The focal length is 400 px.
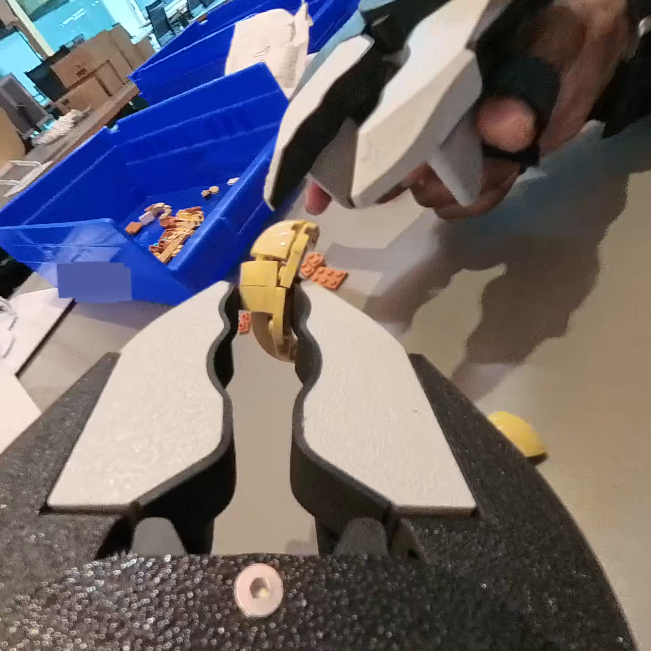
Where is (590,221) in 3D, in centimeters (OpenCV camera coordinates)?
(13.5, -5.6, 23.6)

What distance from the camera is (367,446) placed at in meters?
0.074

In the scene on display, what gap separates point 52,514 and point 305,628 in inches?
1.60

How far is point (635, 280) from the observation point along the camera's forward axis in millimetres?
205

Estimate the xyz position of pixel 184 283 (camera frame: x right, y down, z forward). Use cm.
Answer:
(-10.5, -3.1, 27.4)

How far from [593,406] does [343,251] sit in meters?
0.174

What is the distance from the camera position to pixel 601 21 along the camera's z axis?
7.88 inches

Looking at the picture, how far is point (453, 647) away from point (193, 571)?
31 mm

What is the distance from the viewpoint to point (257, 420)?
224 mm

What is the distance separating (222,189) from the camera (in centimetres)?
44.8

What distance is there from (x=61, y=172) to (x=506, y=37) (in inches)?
19.29

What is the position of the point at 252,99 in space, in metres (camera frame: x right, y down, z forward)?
(-0.073, -0.212, 0.362)

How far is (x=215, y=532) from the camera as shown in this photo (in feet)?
0.621

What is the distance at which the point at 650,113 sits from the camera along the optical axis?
0.868ft

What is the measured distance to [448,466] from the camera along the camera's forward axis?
7.3 centimetres

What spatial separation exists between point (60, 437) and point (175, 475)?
0.024 metres

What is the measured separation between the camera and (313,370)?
9.3 centimetres
